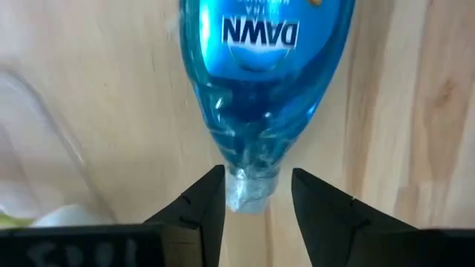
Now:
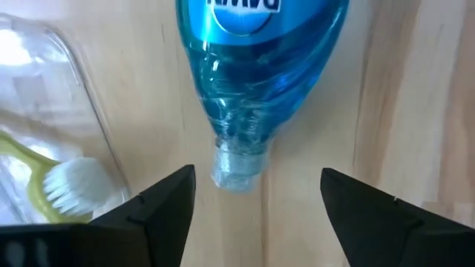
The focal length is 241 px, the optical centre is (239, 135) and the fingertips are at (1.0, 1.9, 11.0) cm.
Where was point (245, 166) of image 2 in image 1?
[261, 189]
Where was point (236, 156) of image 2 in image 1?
[252, 182]
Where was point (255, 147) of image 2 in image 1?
[271, 171]
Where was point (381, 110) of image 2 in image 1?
[364, 118]
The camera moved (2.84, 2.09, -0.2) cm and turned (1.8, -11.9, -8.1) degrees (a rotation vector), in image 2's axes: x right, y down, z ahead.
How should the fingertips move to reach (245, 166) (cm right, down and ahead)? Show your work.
Same point in image 1: (261, 189)
Lens distortion: small
Corrected for the turn = (261, 189) rotated by (-1.8, 11.9, 8.1) degrees = (304, 206)
Shift in x = 304 - 245 = 59 px
Pixels from centre = 304 - 239 = 65 px
Depth = (focal length × move right - pixels from centre × move ahead) / shift = (241 × 2.84 - 65 × (-0.2)) / 59 = (684.44 - (-13)) / 59 = 697.44 / 59 = 11.8 cm
Right of the camera = (x - centre x) × depth / focal length = (245 - 239) × 11.8 / 241 = 0.3 cm
Down from the camera = (y - centre y) × depth / focal length = (166 - 135) × 11.8 / 241 = 1.5 cm
Offset = (right, down, depth) - fingertips = (0.3, 1.5, 11.8) - (1.0, 1.9, 11.0) = (-0.7, -0.4, 0.8) cm
Is that point where the fingertips would close? maybe
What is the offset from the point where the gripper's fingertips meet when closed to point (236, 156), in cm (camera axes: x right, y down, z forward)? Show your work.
Same point in image 1: (252, 182)
Lens distortion: small
Corrected for the turn = (252, 182) rotated by (-1.8, 11.9, 8.1) degrees = (296, 197)
Shift in x = 296 - 236 = 60 px
Pixels from centre = 296 - 239 = 57 px
Depth = (focal length × move right - pixels from centre × move ahead) / shift = (241 × 2.84 - 57 × (-0.2)) / 60 = (684.44 - (-11.4)) / 60 = 695.84 / 60 = 11.6 cm
Right of the camera = (x - centre x) × depth / focal length = (236 - 239) × 11.6 / 241 = -0.1 cm
Down from the camera = (y - centre y) × depth / focal length = (156 - 135) × 11.6 / 241 = 1.0 cm
Offset = (right, down, depth) - fingertips = (-0.1, 1.0, 11.6) - (1.0, 1.9, 11.0) = (-1.1, -0.9, 0.6) cm
Is that point where the fingertips would close? maybe
